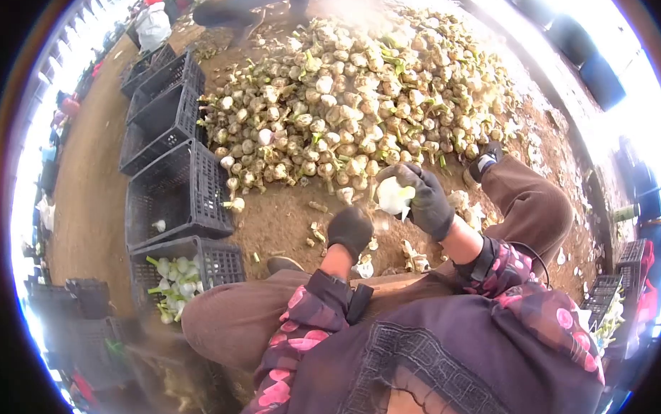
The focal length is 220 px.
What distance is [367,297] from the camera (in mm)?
351

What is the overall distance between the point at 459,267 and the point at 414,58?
0.690 meters

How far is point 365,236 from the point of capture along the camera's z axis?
379 mm

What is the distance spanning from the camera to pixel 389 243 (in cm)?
68.5

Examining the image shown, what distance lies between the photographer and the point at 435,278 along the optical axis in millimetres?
374

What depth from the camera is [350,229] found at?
1.219 ft

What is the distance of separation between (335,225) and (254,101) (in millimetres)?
574

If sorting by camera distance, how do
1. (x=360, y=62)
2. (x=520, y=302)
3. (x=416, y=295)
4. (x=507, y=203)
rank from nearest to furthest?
(x=520, y=302), (x=416, y=295), (x=507, y=203), (x=360, y=62)

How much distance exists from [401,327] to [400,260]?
1.579 feet

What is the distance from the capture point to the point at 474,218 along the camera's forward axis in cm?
63.0

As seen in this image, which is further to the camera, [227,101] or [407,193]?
[227,101]

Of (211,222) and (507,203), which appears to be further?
(211,222)

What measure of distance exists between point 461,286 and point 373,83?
62.4 centimetres

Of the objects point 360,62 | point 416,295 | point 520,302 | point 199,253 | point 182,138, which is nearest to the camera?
point 520,302

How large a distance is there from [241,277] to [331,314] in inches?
19.63

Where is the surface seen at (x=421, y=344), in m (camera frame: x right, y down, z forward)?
(0.081, 0.125, 0.160)

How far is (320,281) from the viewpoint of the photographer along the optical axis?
34.0 centimetres

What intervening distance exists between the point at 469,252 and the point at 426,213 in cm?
9.8

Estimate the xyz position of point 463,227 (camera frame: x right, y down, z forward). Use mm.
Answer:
(198, 30, 286)

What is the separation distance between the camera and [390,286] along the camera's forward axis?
20.20 inches

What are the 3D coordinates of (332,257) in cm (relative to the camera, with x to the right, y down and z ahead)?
(0.2, 8.5, 36.5)

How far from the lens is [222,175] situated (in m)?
0.766

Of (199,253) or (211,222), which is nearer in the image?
(199,253)
